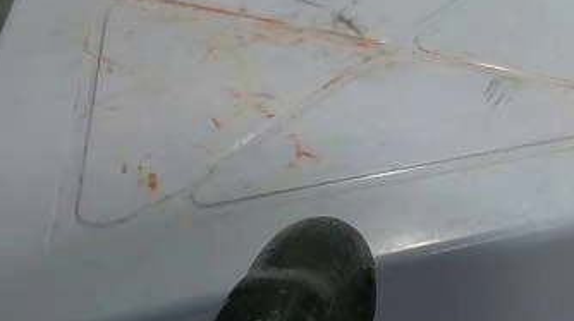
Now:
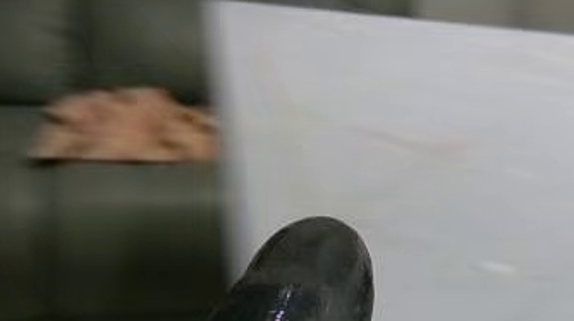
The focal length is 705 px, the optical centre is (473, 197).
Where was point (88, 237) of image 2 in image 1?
hidden
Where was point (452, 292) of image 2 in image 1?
out of view
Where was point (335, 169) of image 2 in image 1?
out of view
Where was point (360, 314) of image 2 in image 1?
on the gripper
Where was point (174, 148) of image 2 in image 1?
out of view
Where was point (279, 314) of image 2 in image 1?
on the gripper
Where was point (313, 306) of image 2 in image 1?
on the gripper
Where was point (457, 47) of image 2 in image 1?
out of view
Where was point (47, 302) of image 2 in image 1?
hidden
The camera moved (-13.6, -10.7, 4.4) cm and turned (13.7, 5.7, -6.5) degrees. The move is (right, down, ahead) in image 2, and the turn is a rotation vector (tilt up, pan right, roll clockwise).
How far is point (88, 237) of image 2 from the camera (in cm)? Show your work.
Same point in image 1: hidden, so can't triangulate
Estimated depth ~ 87.9 cm
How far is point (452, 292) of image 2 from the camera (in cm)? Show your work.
Same point in image 1: out of view, so can't triangulate
Estimated depth ~ 30.6 cm
